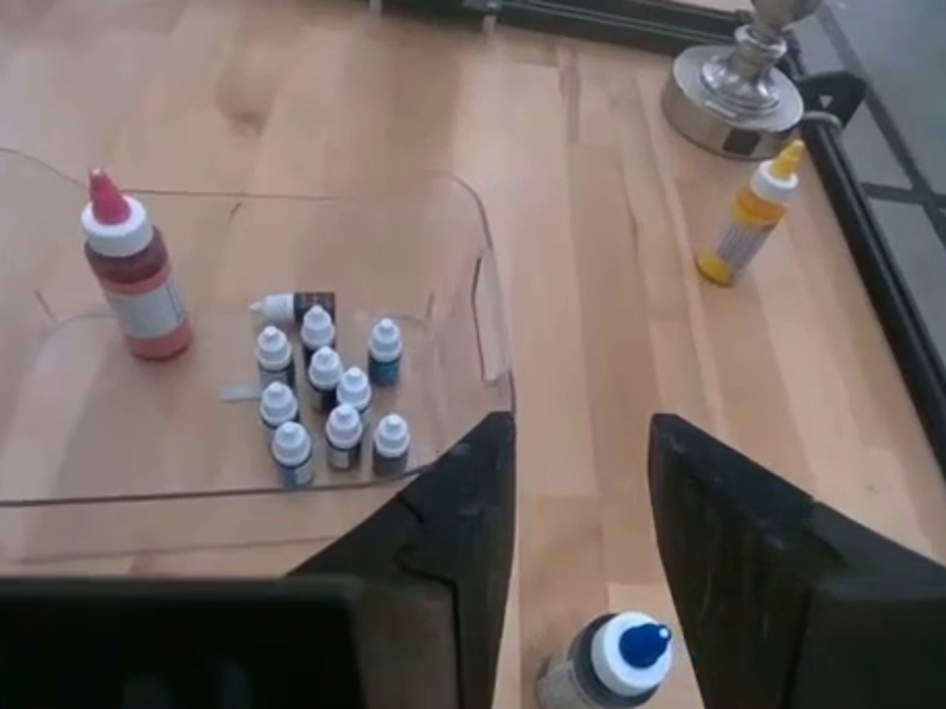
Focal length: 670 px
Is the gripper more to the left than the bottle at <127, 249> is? no
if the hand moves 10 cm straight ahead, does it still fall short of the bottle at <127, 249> yes
